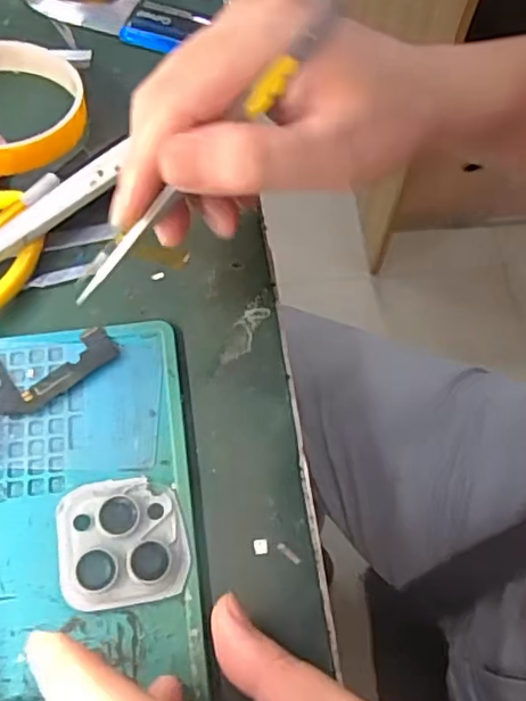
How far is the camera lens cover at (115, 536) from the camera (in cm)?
24.5
